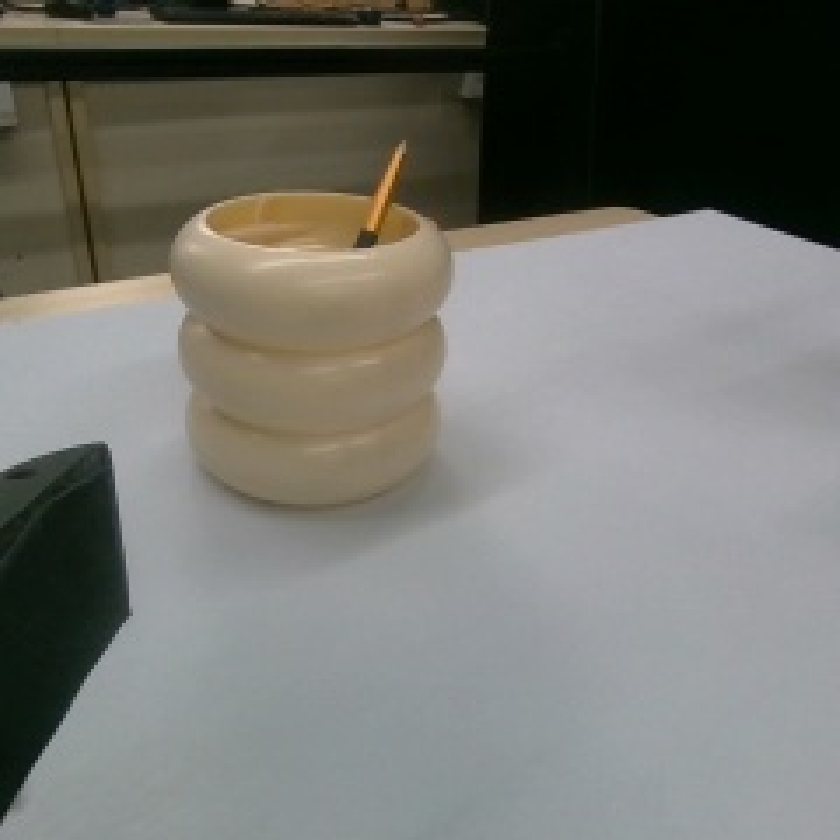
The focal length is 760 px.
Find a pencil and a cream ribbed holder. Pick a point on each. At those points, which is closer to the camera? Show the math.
Pencil: pixel (383, 194), depth: about 29.4 cm
Cream ribbed holder: pixel (309, 334), depth: about 24.8 cm
Depths: 24.8 < 29.4
Answer: cream ribbed holder
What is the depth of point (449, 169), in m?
1.94
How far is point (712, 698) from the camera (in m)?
0.22
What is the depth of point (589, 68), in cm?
150.2
